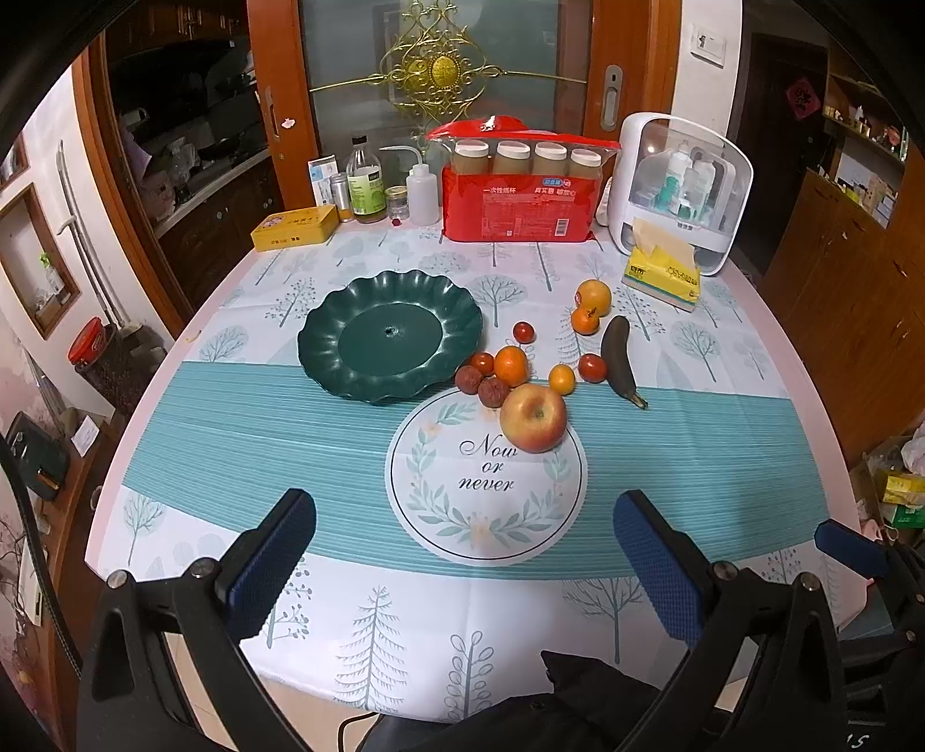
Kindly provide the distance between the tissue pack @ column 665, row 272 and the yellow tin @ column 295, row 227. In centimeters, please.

Looks like 70.5cm.

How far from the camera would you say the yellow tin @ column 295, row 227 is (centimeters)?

It's 62.3cm away.

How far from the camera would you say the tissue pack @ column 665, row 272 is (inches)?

It's about 19.2in away.

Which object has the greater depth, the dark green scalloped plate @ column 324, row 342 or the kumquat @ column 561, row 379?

It's the dark green scalloped plate.

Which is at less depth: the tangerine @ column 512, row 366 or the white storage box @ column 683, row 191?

The tangerine is closest.

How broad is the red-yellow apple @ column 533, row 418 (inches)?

It's about 2.6in across.

